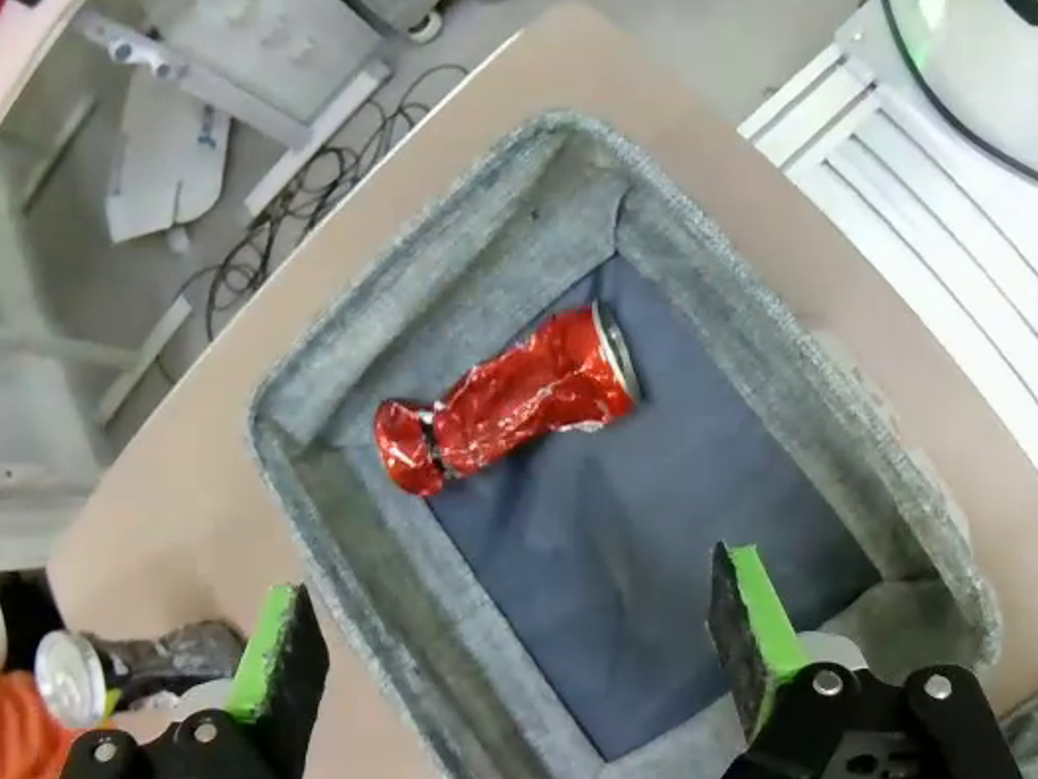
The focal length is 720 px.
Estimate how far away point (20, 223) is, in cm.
203.6
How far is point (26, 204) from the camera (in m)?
2.08
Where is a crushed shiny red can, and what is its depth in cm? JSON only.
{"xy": [567, 379], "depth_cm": 30.6}
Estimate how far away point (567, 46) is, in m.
0.37
